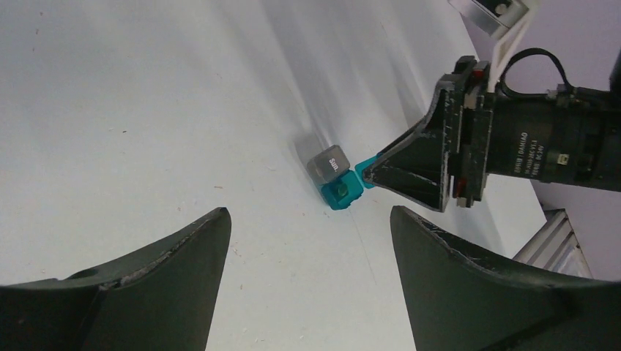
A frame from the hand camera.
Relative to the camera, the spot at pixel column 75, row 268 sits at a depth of 20.2cm.
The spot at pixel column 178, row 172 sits 25.2cm from the camera.
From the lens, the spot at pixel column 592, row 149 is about 18.8cm away.
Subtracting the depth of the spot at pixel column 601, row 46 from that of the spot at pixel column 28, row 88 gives -29.9cm.
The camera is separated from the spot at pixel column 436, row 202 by 24.6cm.
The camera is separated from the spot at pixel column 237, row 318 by 24.8cm.
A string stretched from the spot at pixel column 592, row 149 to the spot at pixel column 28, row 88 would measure 36.5cm.
